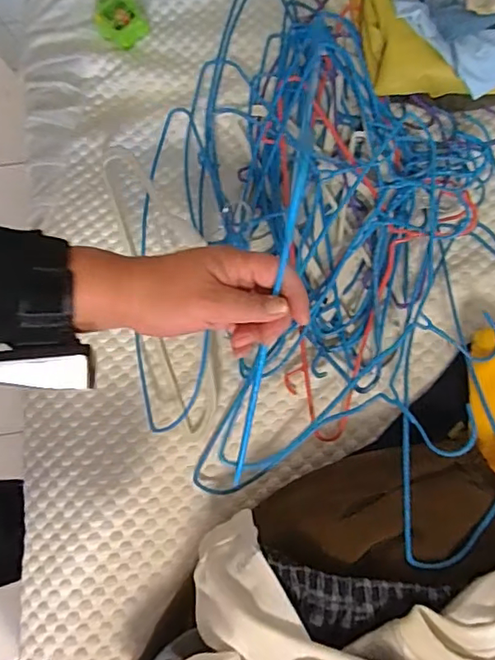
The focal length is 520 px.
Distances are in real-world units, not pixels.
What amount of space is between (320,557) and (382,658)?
0.297 ft

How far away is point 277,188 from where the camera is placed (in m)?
0.67

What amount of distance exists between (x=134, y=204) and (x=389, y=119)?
363 mm

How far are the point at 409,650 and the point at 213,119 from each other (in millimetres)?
652

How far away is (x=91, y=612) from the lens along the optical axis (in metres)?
0.63

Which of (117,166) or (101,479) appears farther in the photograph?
(117,166)

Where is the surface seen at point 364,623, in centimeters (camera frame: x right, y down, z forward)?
(10.4, 24.8, 45.4)

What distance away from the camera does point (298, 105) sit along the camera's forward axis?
647 mm

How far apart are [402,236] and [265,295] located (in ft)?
0.98

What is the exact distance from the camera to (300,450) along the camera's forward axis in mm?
631

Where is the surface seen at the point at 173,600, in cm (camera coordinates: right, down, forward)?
(-7.5, 29.8, 62.5)

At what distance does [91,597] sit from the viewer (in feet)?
2.08

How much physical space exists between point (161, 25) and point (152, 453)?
0.62 metres

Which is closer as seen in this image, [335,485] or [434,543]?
[434,543]

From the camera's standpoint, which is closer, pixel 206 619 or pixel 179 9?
pixel 206 619

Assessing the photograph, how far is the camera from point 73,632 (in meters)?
0.63

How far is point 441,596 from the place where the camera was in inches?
17.36

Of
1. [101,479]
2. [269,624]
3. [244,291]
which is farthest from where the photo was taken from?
[101,479]

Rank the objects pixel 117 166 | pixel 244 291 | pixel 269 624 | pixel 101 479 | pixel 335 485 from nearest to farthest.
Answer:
pixel 244 291 → pixel 269 624 → pixel 335 485 → pixel 101 479 → pixel 117 166

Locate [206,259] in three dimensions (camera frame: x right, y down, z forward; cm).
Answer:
(-2.6, -5.1, 37.4)

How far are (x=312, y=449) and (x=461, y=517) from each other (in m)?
0.20

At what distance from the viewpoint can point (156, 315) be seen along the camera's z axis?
0.37 m

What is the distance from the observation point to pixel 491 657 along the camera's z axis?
40.5cm
